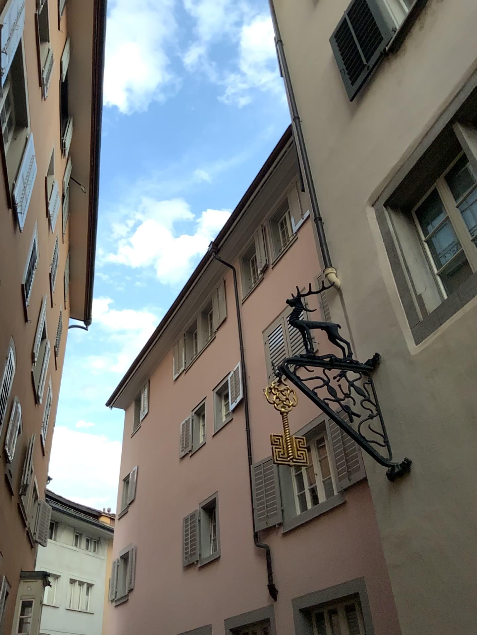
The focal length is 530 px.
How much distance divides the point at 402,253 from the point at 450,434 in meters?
1.57

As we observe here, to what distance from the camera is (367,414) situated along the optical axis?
14.2ft

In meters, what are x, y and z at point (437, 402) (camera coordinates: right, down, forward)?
(1.33, 0.58, 3.59)

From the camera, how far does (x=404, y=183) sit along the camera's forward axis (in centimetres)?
445

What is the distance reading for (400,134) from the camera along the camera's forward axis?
15.0 ft

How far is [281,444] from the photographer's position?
147 inches

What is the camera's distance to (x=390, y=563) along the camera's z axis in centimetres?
385

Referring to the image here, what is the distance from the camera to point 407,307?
4.11m

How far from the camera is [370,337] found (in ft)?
14.9

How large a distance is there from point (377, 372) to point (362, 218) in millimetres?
1482

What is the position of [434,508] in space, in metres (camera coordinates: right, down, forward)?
(1.27, 1.25, 3.46)

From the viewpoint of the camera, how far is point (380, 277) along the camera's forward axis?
4438mm

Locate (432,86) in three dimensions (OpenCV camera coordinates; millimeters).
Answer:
(1516, -1804, 4191)

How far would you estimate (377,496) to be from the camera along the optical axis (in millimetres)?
4145
